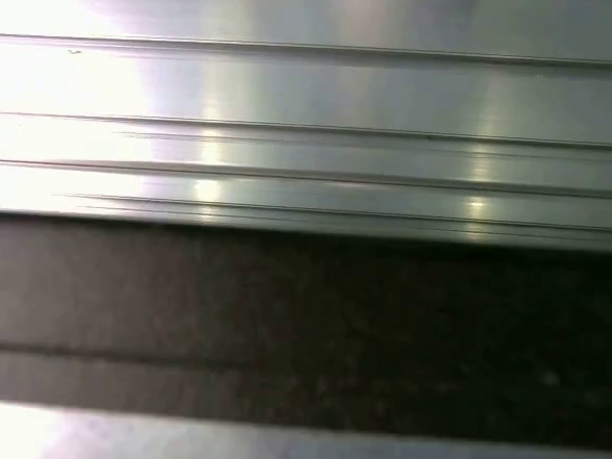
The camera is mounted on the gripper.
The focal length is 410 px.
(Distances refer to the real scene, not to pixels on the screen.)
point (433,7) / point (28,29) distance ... 20 cm
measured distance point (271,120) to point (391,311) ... 11 cm
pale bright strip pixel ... (177,449)
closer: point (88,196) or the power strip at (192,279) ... Can't see any power strip
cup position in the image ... Not visible
